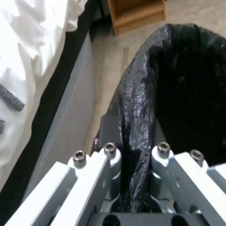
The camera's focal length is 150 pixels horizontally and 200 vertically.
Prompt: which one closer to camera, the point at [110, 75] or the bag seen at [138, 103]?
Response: The bag seen at [138, 103] is closest.

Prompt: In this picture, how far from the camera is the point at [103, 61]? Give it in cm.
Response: Maybe 106.6 cm.

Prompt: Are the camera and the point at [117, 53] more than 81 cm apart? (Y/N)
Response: Y

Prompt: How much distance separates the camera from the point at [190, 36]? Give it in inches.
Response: It's roughly 6.2 in from the lens.

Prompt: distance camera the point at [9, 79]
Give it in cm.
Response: Estimated at 27.8 cm.

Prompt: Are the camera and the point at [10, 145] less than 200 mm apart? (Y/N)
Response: N

